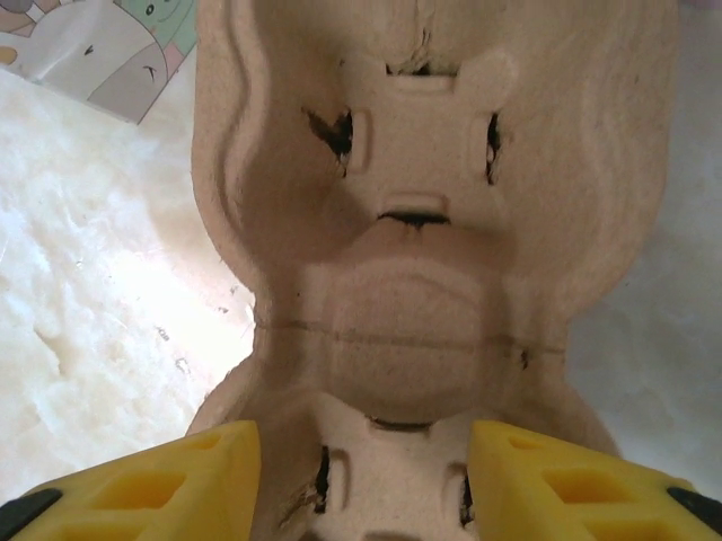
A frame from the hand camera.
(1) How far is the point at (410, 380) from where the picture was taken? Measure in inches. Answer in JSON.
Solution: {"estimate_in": 4}
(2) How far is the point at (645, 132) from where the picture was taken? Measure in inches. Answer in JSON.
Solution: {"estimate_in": 4}
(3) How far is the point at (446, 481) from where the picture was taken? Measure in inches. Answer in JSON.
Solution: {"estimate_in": 5}
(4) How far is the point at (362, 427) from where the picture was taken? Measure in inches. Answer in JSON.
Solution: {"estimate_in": 5}
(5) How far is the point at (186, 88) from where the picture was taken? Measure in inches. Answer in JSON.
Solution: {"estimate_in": 7}
